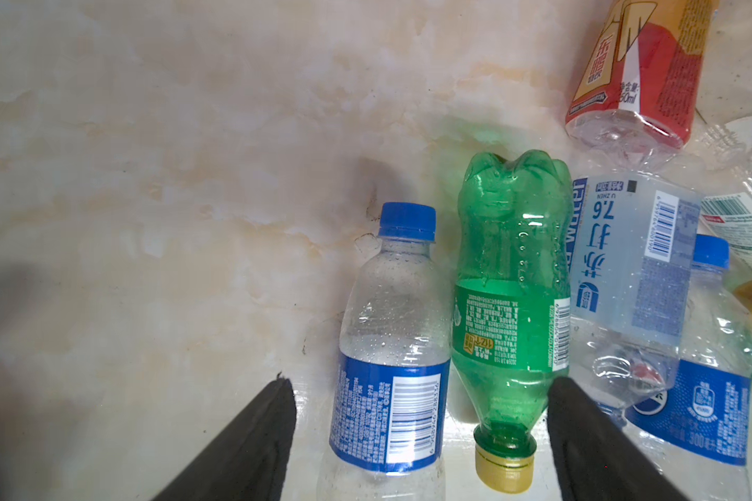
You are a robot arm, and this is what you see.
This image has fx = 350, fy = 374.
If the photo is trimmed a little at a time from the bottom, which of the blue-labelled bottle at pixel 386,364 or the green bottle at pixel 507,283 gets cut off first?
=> The blue-labelled bottle.
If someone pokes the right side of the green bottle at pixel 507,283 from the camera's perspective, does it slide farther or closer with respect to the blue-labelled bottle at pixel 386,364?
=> Closer.
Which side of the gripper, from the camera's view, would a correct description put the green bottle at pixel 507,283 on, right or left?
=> Right.
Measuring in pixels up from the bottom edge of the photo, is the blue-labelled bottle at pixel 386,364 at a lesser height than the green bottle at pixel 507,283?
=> Yes.
